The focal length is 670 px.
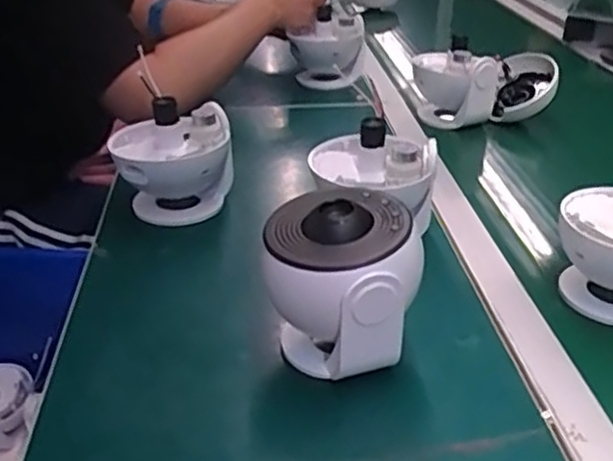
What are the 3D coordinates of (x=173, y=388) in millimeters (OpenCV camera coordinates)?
(-96, 114, 482)

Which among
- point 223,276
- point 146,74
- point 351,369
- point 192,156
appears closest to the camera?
point 351,369

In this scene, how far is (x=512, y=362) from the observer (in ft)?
1.657

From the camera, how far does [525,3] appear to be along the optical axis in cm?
221.4

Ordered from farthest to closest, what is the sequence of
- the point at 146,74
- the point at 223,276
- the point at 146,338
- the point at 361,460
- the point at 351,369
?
1. the point at 146,74
2. the point at 223,276
3. the point at 146,338
4. the point at 351,369
5. the point at 361,460

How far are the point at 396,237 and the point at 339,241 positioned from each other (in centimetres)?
3.9

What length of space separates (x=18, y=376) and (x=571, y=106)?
1.070 metres

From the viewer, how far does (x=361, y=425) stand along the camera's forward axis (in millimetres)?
458

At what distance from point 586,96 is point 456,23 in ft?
3.659

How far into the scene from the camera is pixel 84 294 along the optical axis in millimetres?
589

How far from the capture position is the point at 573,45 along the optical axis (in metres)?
1.280

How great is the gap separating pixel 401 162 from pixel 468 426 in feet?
0.833

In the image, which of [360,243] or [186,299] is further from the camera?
[186,299]

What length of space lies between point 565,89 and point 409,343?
0.929 metres

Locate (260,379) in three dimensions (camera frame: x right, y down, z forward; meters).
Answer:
(-0.035, 0.111, 0.498)

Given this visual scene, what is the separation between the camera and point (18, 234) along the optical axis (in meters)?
1.029

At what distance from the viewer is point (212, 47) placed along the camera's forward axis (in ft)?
3.187

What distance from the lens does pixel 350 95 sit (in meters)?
1.088

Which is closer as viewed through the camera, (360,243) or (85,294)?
(360,243)

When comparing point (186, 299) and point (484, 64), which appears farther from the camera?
point (484, 64)

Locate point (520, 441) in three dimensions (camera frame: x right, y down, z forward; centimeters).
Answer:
(14.3, 14.1, 43.5)

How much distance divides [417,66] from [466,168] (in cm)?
15.5

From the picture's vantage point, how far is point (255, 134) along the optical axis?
36.53 inches
